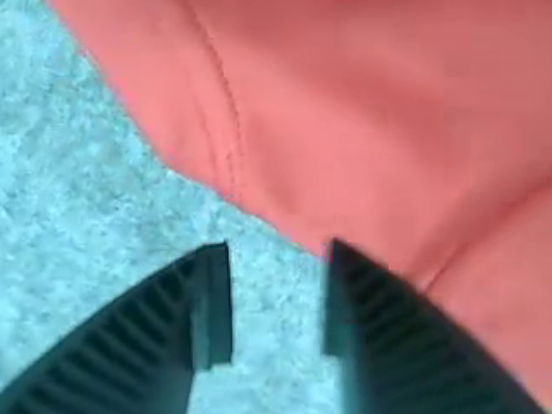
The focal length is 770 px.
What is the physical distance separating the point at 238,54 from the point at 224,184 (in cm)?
3.3

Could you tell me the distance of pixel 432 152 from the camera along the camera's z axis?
194mm

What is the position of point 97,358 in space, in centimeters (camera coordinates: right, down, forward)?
(-2.3, 1.9, 10.3)

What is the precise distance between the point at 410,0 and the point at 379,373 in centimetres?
11.3

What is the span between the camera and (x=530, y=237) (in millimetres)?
193

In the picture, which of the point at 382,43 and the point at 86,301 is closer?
the point at 382,43

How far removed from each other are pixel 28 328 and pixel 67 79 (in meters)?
0.082

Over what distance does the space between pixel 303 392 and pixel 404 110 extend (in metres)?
0.098

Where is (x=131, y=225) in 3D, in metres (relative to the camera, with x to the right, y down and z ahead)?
(-0.042, 0.005, 0.228)

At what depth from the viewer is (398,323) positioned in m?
0.110

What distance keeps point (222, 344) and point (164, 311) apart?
15 mm

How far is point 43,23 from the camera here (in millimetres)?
210

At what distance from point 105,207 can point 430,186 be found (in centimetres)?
9.4

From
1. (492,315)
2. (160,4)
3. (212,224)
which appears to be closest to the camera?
(160,4)

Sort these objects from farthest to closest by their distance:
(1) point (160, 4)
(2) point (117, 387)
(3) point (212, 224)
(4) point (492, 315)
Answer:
(3) point (212, 224) → (4) point (492, 315) → (1) point (160, 4) → (2) point (117, 387)

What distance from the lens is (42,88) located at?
21.6cm

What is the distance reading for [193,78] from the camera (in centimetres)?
18.1

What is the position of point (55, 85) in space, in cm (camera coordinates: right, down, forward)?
(-6.2, -3.4, 21.6)

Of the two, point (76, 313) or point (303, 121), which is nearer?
point (303, 121)

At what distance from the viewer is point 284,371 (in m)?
0.241

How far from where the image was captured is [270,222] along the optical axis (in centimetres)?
19.8

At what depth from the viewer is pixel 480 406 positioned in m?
0.094
